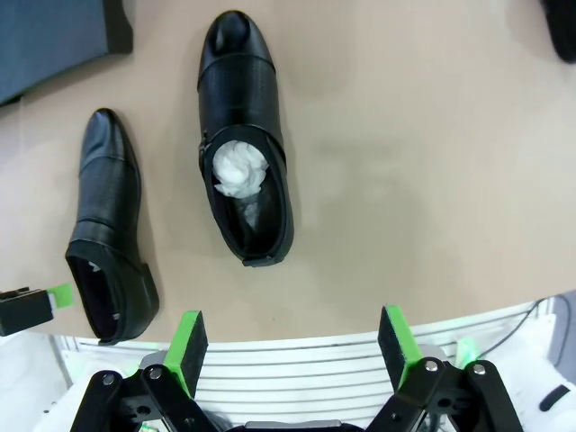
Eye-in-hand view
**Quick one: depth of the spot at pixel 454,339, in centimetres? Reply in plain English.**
From the lens, the spot at pixel 454,339 is about 51 centimetres away.

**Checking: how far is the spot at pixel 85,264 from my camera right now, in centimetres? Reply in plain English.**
The spot at pixel 85,264 has a depth from the camera of 31 centimetres.

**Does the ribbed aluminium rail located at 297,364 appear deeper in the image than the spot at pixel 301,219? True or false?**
true

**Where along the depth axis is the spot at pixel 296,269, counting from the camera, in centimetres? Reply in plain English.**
The range from the camera to the spot at pixel 296,269 is 38 centimetres.

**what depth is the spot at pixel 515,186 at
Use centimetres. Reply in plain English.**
The estimated depth of the spot at pixel 515,186 from the camera is 34 centimetres.

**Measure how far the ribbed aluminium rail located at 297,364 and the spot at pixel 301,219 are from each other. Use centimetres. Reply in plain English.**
The Euclidean distance from the ribbed aluminium rail located at 297,364 to the spot at pixel 301,219 measures 31 centimetres.

